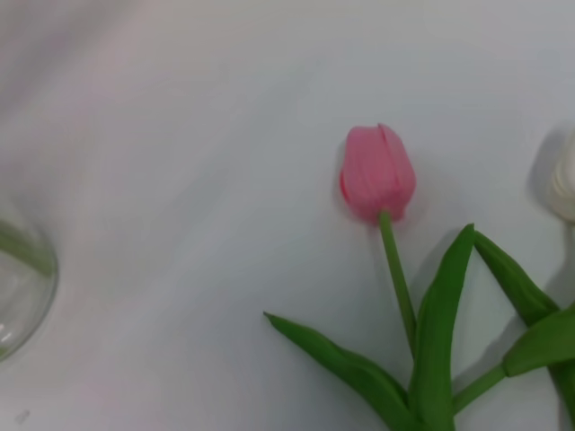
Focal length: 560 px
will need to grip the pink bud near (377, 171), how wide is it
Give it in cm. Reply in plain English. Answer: The true width of the pink bud near (377, 171) is 3.2 cm.
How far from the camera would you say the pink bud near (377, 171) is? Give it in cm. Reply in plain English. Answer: The z-distance from the camera to the pink bud near (377, 171) is 24.0 cm.
